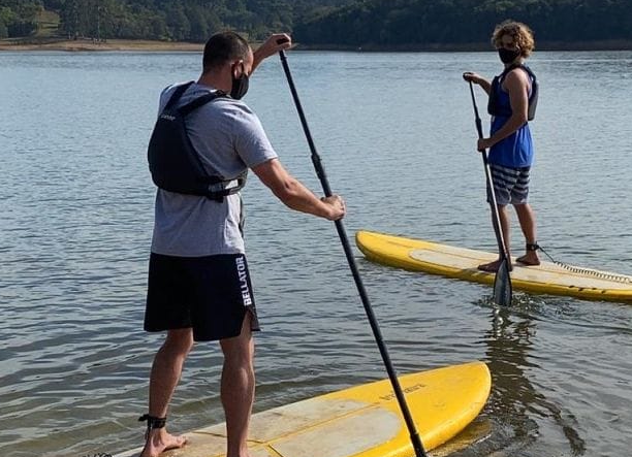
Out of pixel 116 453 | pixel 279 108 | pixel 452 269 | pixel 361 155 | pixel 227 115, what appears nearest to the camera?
pixel 227 115

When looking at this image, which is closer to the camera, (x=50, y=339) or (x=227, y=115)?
(x=227, y=115)

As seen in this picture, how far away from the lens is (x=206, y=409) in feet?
22.7

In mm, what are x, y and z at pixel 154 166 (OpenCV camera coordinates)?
(-814, -312, 4877)

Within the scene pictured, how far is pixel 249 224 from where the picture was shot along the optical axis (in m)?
14.4

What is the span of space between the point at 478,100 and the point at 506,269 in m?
33.7

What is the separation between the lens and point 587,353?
8088 mm

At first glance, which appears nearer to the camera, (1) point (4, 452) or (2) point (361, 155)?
(1) point (4, 452)

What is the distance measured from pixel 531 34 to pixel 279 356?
4185mm

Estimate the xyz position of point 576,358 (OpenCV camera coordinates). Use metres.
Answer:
(2.13, 1.06, 7.97)

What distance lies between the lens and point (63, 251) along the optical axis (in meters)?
12.3

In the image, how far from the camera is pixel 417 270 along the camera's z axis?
11015 mm

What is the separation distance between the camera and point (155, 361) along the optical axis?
5.39 m

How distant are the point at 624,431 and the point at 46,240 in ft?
28.7

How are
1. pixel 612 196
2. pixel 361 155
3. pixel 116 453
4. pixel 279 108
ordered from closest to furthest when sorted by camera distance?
pixel 116 453 → pixel 612 196 → pixel 361 155 → pixel 279 108

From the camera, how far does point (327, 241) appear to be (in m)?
13.0

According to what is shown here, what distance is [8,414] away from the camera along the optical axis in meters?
6.81

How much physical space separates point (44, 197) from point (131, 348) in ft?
29.9

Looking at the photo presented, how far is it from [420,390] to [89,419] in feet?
7.60

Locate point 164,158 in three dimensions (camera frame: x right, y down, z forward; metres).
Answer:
(-0.75, -0.35, 4.82)

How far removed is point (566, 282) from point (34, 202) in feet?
31.9

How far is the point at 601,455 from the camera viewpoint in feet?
19.9

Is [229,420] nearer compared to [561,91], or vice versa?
[229,420]
